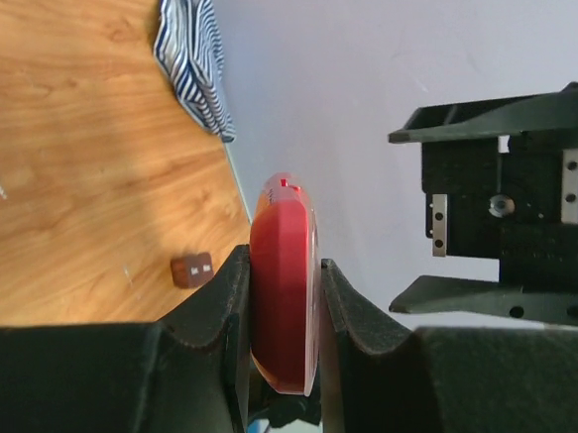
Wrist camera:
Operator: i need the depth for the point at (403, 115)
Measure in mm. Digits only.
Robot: 635
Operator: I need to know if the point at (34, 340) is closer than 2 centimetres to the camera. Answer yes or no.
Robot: No.
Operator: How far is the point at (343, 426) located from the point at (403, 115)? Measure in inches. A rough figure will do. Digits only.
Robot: 25
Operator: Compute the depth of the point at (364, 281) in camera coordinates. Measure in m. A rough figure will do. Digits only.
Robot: 0.75
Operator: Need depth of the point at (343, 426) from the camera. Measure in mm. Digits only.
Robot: 67
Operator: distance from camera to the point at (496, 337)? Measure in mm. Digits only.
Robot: 33
